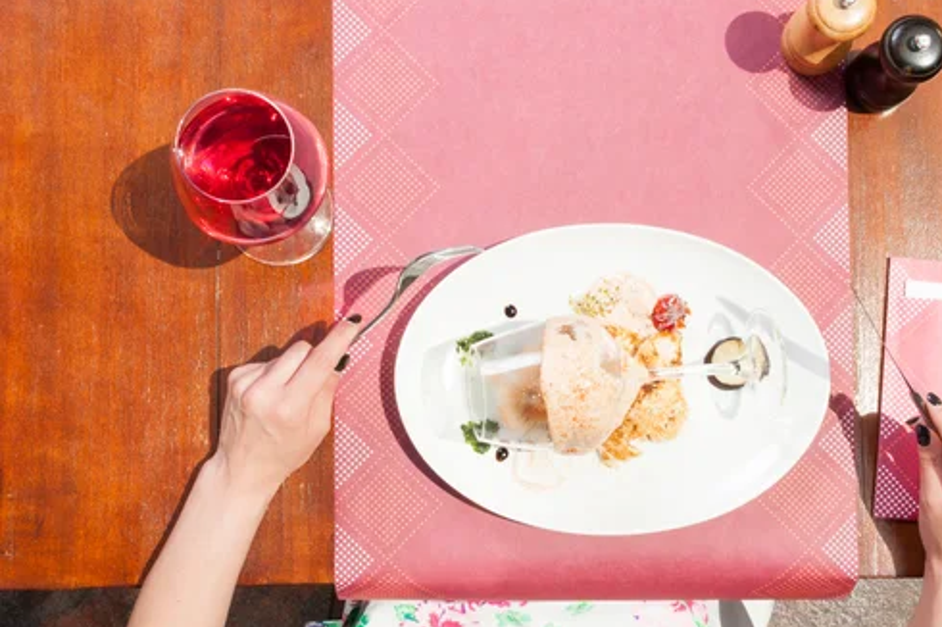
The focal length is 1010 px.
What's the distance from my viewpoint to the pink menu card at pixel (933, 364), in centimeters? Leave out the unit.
78
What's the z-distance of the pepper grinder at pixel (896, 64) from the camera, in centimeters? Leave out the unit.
70
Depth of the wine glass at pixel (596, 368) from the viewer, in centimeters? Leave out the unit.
71
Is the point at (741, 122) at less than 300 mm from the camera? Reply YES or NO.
NO
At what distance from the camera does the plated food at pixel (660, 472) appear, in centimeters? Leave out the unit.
76
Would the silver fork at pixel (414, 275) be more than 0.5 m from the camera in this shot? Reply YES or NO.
YES
